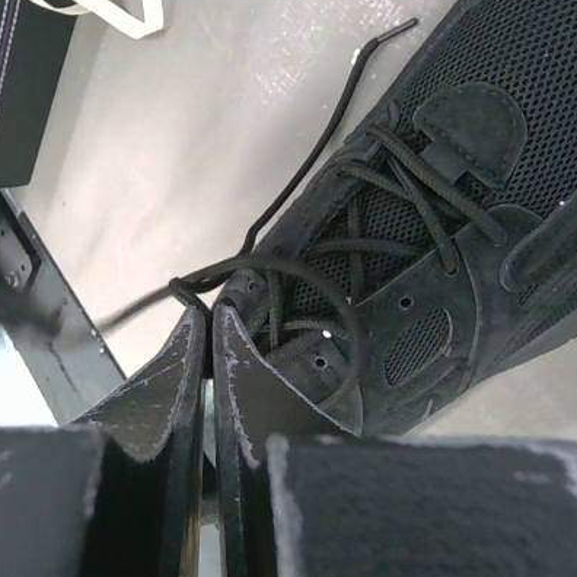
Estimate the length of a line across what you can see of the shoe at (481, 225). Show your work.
Physical size ≈ 14.2 cm
Opposite edges: (362, 51), (562, 344)
Size in pixels = √((562 - 362)² + (344 - 51)²) = 355 px
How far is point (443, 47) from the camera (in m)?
0.165
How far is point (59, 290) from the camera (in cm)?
46.3
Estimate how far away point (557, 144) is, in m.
0.146
